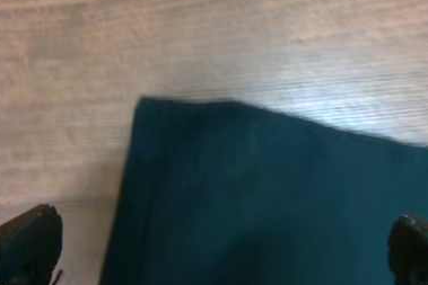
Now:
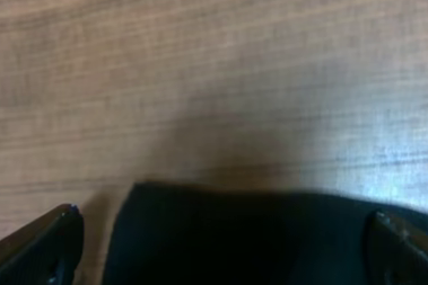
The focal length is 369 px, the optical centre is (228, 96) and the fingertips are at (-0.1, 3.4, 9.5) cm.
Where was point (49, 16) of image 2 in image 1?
[81, 5]
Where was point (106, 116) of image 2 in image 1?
[121, 65]
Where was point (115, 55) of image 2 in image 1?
[125, 31]
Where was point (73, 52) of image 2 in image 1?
[99, 28]
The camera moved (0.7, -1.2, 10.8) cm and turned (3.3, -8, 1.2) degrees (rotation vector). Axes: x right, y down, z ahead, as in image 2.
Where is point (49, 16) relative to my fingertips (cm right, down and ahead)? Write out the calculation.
In image 1: (81, 5)
Lens distortion: small
Without the rotation = (81, 5) rotated by (-3.3, 8, -1.2) degrees = (138, 33)
Disparity in x = 138 - 49 = 89 px
Pixels from centre = 138 - 228 = -90 px
Depth = (focal length * move right - pixels from centre * move ahead) / disparity = (369 * 0.7 - (-90) * 10.8) / 89 = (258.3 - (-972)) / 89 = 1230.3 / 89 = 13.8 cm
Right of the camera = (x - centre x) * depth / focal length = (49 - 228) * 13.8 / 369 = -6.7 cm
Down from the camera = (y - centre y) * depth / focal length = (16 - 96) * 13.8 / 369 = -3.0 cm
From the fingertips = (right, down, depth) - fingertips = (-6.7, -3.0, 13.8) - (-0.1, 3.4, 9.5) = (-6.6, -6.4, 4.3) cm
Is that point where the fingertips would close? no
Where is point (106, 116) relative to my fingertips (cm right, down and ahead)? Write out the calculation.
In image 1: (121, 65)
Lens distortion: small
Without the rotation = (121, 65) rotated by (-3.3, 8, -1.2) degrees = (175, 89)
Disparity in x = 175 - 106 = 69 px
Pixels from centre = 175 - 228 = -53 px
Depth = (focal length * move right - pixels from centre * move ahead) / disparity = (369 * 0.7 - (-53) * 10.8) / 69 = (258.3 - (-572.4)) / 69 = 830.7 / 69 = 12.0 cm
Right of the camera = (x - centre x) * depth / focal length = (106 - 228) * 12.0 / 369 = -4.0 cm
Down from the camera = (y - centre y) * depth / focal length = (116 - 96) * 12.0 / 369 = 0.7 cm
From the fingertips = (right, down, depth) - fingertips = (-4.0, 0.7, 12.0) - (-0.1, 3.4, 9.5) = (-3.9, -2.7, 2.5) cm
Is that point where the fingertips would close? no
